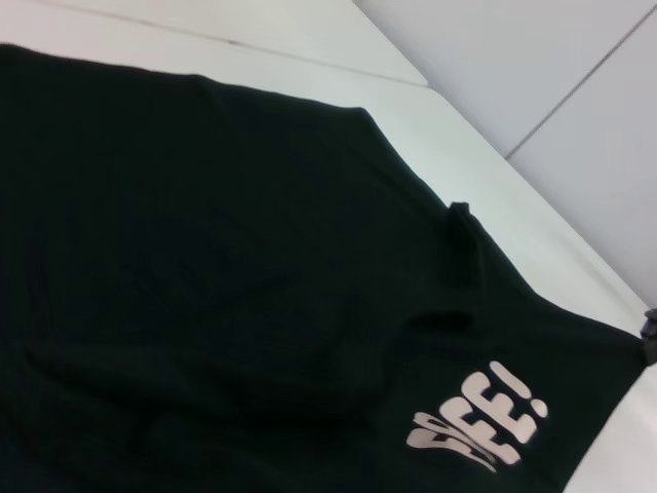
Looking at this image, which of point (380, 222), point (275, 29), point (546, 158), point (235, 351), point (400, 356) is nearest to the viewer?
point (235, 351)

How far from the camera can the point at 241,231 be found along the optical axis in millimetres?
403

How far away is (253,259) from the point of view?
0.389 metres

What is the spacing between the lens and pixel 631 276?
2.990 feet

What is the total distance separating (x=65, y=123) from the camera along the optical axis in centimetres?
37.8

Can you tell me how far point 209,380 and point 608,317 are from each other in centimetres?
59.0

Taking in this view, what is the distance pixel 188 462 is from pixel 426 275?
284mm

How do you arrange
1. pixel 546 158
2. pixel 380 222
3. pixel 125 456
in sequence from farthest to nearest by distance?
pixel 546 158
pixel 380 222
pixel 125 456

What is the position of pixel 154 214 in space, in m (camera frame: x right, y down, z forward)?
(-0.098, -0.021, 0.368)

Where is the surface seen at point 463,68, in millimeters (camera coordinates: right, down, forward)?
(228, -292, 1010)

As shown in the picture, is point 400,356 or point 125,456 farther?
point 400,356

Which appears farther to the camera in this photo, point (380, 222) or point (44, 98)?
point (380, 222)

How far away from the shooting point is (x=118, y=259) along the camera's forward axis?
1.074 ft

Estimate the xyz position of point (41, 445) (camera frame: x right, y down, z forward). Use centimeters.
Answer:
(-10.5, 7.3, 23.7)

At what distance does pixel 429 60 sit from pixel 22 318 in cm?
89.5

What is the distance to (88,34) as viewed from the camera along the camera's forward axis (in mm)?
470

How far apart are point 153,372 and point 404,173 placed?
38.6 cm

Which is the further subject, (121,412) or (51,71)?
(51,71)

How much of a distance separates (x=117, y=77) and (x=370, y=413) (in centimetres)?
29.2

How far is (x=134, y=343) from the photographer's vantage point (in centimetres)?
29.6

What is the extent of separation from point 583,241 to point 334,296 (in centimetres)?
62.8

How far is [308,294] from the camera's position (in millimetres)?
393

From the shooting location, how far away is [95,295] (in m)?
0.303
